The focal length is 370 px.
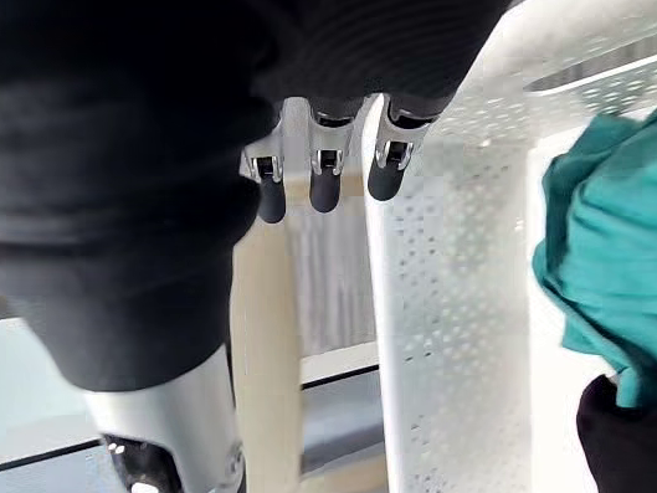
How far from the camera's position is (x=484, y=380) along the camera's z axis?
294 millimetres

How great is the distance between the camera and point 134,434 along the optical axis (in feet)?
0.202

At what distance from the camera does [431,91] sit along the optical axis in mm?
84

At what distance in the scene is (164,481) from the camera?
0.066 meters

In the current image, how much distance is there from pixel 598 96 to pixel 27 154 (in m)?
0.256

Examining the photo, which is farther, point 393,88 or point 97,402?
point 393,88

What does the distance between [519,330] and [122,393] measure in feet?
1.011

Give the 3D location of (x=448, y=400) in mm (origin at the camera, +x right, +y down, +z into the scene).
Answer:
(94, 120, 294)

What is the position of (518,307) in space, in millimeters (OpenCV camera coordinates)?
(152, 49, 306)

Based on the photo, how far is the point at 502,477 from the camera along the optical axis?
307 millimetres

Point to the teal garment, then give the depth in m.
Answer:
(635, 273), 0.216 m

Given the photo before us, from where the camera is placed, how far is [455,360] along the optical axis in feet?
0.964

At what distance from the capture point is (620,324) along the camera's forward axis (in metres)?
0.227

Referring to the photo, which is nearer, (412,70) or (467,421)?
(412,70)

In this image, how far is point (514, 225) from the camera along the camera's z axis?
0.305m

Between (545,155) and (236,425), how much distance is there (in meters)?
0.293

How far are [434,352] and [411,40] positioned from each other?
258 mm

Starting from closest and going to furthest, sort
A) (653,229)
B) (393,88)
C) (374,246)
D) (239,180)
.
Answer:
(239,180), (393,88), (653,229), (374,246)
